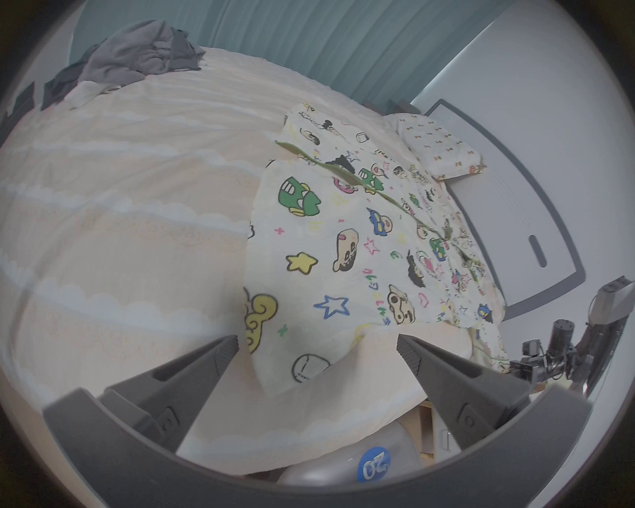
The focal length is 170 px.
What distance separates the spot at pixel <302, 96> from the camera?
a) 66.1 centimetres b) 38.3 centimetres c) 22.2 centimetres
b)
How far does the camera sit from the spot at pixel <338, 206>?
a) 18.7 centimetres b) 11.4 centimetres
a)
How far is the spot at pixel <291, 159> from where the picture was taken?
a) 10.5 centimetres b) 19.6 centimetres c) 5.7 centimetres d) 3.0 centimetres
b)
What depth would a depth sensor at the camera report for the spot at pixel <378, 331>?
a) 25.5 centimetres b) 14.8 centimetres
b)
